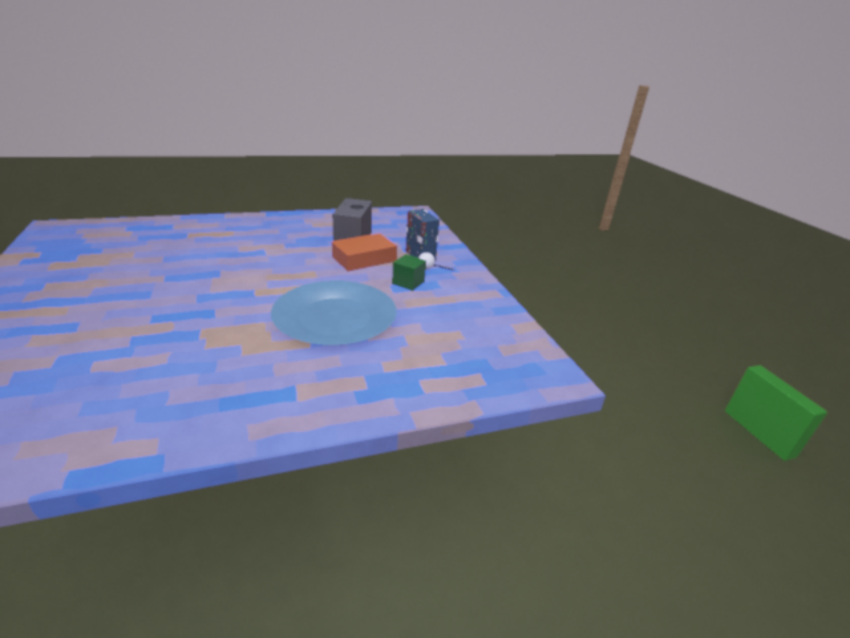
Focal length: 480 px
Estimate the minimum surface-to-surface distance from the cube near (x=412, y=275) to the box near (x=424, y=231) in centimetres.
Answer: 6.1
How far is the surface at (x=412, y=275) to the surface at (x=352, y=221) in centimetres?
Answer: 20.2
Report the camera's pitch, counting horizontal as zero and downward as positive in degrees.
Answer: 32
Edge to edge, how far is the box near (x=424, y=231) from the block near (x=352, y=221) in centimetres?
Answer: 8.8
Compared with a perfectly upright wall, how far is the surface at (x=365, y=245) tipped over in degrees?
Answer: 88
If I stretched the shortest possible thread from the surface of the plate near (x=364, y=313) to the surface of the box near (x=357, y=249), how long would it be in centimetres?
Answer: 6.5
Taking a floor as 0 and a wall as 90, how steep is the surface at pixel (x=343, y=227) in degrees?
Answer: 90
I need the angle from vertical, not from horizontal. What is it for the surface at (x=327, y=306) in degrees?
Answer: 90
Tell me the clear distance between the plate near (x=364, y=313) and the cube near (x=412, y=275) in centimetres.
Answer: 5.3
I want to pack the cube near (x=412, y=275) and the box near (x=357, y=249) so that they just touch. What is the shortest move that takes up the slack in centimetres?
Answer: 5.8
